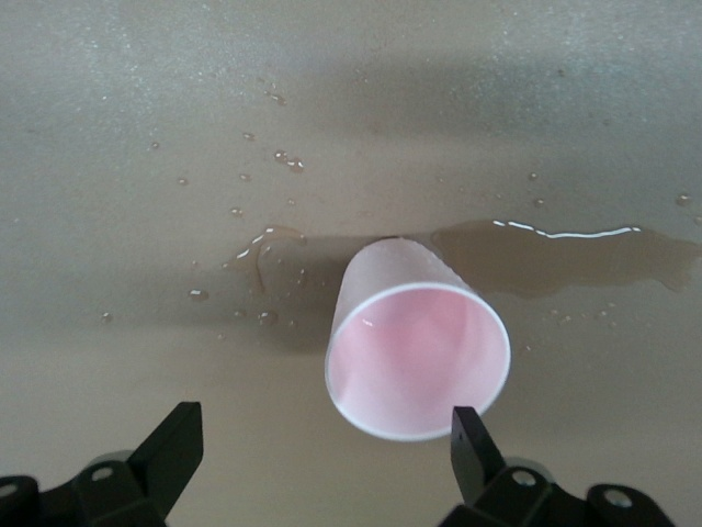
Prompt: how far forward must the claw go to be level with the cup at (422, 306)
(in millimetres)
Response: The forward offset of the cup at (422, 306) from the gripper's fingertips along the gripper's axis is 90 millimetres.

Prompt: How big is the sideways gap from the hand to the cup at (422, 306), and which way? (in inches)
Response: The arm's lateral step to align the jaws with the cup at (422, 306) is 2 inches right.

